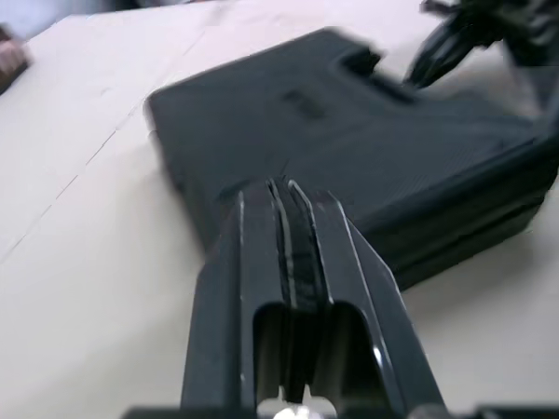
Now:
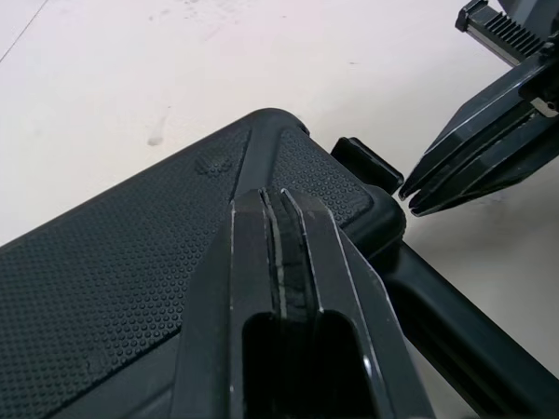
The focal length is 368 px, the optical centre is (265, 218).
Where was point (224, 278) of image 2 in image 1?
on the gripper
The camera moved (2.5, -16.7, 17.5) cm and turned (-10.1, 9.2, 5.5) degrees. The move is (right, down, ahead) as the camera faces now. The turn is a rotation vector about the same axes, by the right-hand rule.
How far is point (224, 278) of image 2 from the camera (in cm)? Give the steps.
Same point in image 1: it moves with the camera, so can't triangulate
Depth by eye ≈ 6.1 cm
